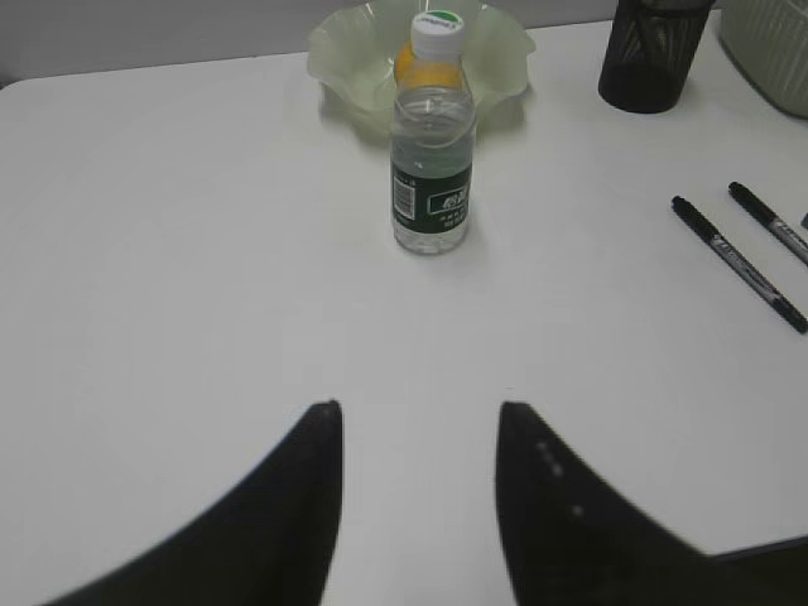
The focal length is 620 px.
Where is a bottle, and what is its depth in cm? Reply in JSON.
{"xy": [433, 123], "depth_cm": 39.2}
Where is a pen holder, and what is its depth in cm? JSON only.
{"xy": [654, 38], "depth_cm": 54.8}
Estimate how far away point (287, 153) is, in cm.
55.8
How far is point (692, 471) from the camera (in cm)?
35.9
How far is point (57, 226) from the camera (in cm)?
49.6
